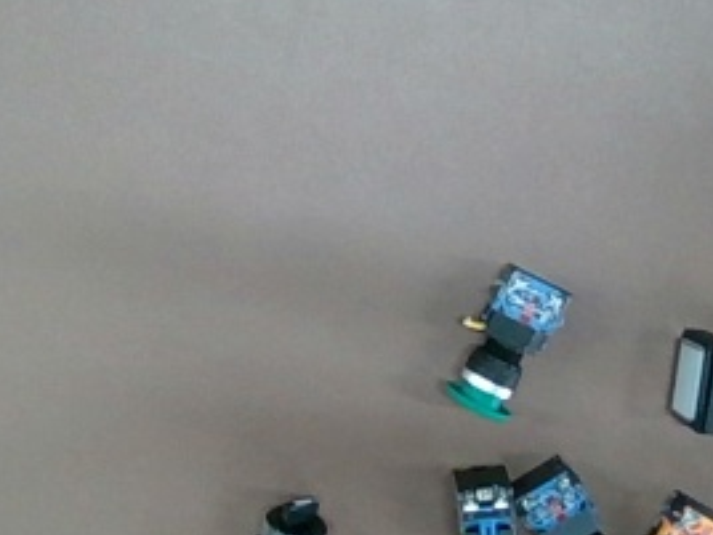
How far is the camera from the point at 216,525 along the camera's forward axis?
584mm

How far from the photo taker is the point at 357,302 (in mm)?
560

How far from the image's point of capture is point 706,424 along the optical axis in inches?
21.27

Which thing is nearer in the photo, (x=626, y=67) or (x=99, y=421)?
(x=626, y=67)

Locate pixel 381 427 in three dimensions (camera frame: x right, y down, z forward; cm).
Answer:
(1.4, 8.9, 57.2)

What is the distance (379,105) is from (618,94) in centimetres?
12.5

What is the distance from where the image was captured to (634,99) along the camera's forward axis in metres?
0.540

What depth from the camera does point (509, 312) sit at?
532 millimetres

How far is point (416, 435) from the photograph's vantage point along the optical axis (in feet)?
1.877

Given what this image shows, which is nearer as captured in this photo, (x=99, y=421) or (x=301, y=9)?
(x=301, y=9)

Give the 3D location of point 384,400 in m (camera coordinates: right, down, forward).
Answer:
(0.016, 0.074, 0.569)

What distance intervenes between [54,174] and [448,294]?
0.220m

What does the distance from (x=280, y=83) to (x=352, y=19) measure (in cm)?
5.0

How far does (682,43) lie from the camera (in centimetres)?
53.4

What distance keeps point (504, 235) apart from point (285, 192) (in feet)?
0.390

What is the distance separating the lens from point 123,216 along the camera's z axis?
555 millimetres

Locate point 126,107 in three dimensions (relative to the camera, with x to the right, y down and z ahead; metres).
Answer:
(-0.121, -0.084, 0.545)

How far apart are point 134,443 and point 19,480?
0.070 meters

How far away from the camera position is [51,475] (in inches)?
22.85

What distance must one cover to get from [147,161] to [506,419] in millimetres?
240
